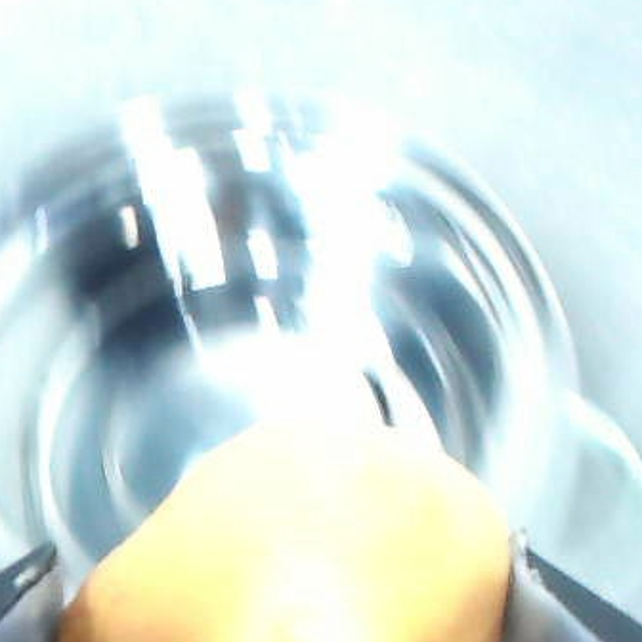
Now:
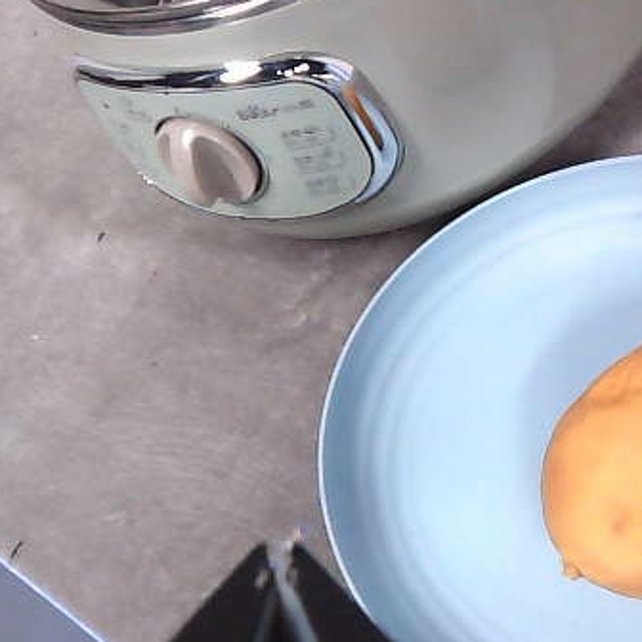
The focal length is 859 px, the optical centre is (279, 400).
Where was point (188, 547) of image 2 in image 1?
out of view
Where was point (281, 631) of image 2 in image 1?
on the gripper
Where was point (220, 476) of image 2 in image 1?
out of view
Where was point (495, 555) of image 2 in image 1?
out of view
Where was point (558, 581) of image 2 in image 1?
out of view
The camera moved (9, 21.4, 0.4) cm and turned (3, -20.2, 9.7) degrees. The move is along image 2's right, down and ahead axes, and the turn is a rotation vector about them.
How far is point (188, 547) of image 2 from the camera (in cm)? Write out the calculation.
Same point in image 1: out of view, so can't triangulate
Depth ~ 34.3 cm
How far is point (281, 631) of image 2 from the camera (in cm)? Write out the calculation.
Same point in image 1: it moves with the camera, so can't triangulate
Depth ~ 11.2 cm
